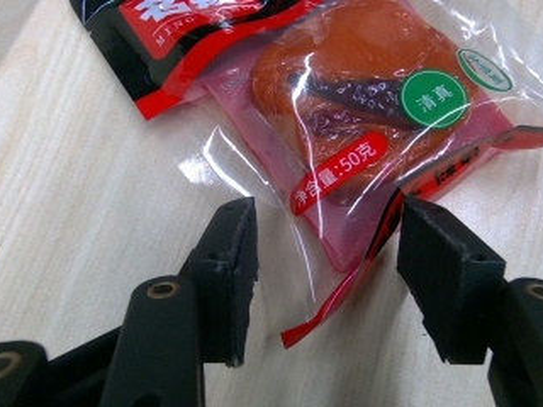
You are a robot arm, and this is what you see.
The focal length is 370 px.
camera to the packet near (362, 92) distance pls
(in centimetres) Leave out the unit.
9.2
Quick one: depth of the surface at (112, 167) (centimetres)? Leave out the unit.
12.2
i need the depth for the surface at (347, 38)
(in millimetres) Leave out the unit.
105
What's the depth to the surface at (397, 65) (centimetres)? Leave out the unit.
9.6
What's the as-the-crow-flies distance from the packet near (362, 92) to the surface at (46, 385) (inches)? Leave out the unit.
3.4
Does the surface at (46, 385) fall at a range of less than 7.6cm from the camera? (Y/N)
Y
